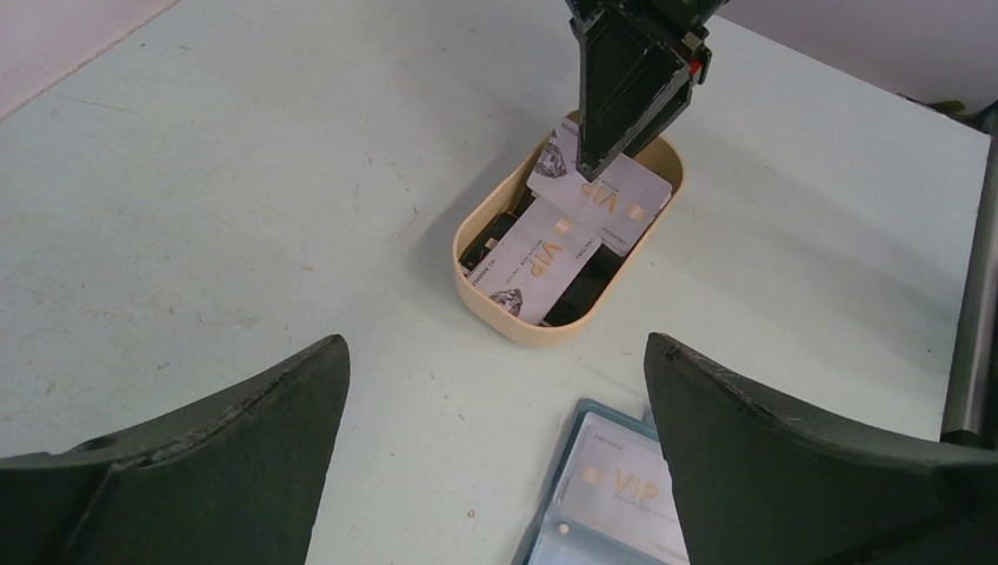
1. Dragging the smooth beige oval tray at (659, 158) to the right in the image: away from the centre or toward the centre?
away from the centre
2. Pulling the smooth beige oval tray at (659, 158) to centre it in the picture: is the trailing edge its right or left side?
right
